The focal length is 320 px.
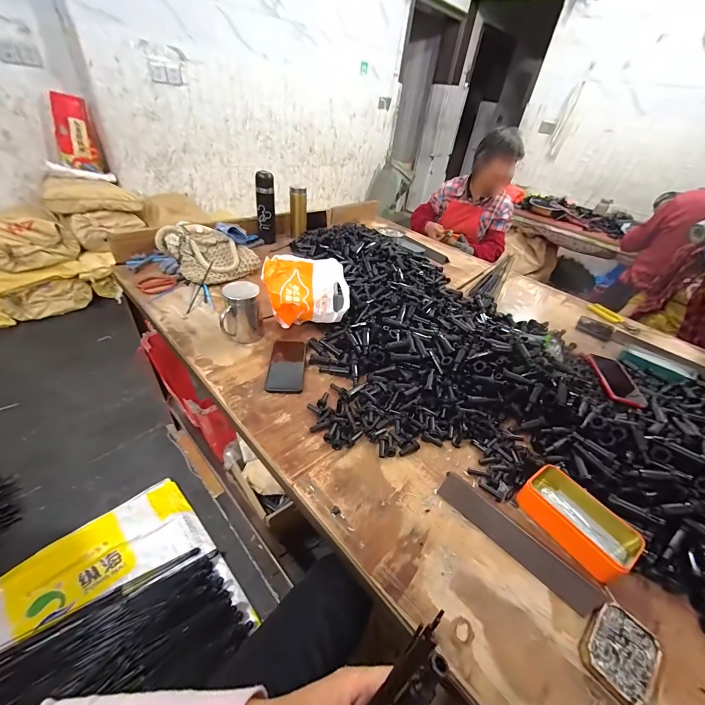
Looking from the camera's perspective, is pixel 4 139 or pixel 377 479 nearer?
pixel 377 479

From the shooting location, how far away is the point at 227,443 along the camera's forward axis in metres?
1.102

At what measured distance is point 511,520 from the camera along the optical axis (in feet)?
1.500

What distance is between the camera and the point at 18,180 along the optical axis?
1785mm

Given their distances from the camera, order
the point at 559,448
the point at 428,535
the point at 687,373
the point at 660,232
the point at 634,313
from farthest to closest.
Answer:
1. the point at 660,232
2. the point at 634,313
3. the point at 687,373
4. the point at 559,448
5. the point at 428,535

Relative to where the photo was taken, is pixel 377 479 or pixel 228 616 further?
pixel 228 616

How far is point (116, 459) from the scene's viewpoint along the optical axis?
123.3 centimetres

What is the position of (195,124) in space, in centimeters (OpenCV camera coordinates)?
(-98.4, -142.9, 200.7)

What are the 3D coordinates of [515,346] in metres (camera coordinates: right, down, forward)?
(0.350, -0.013, 0.678)

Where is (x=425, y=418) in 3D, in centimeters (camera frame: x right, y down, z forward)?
(13.9, 12.7, 60.4)

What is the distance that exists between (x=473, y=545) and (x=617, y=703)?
0.189 meters

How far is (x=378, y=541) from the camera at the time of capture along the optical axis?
1.429 feet

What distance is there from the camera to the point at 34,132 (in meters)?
1.687

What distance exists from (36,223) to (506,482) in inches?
88.70

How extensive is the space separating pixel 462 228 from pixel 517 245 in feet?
2.439

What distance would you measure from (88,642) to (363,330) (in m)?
1.056

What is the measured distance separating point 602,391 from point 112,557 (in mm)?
1415

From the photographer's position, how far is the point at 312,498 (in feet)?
1.553

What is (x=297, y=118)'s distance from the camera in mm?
2376

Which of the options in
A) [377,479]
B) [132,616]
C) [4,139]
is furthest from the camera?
[4,139]

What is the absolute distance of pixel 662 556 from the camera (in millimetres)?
426

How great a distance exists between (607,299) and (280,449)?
1.730 m

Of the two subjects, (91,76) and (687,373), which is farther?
(91,76)
